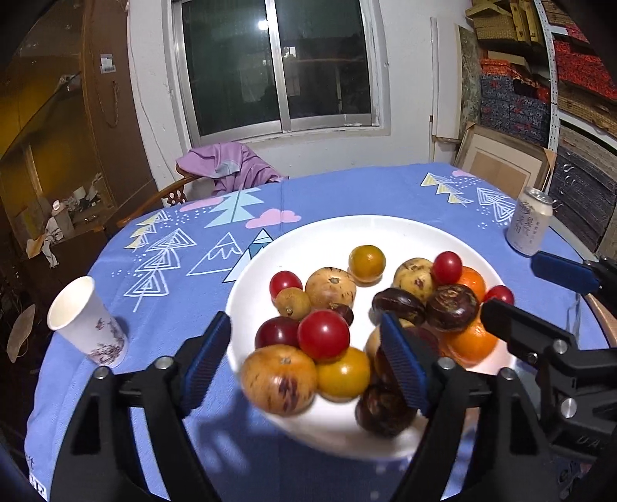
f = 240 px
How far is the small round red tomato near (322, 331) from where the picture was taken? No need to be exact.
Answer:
About 124 millimeters
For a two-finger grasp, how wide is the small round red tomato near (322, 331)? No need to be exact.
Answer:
About 30 millimeters
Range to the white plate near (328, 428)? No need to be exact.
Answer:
About 119 millimeters
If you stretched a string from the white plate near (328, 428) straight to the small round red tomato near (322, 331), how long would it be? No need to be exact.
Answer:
About 66 millimeters
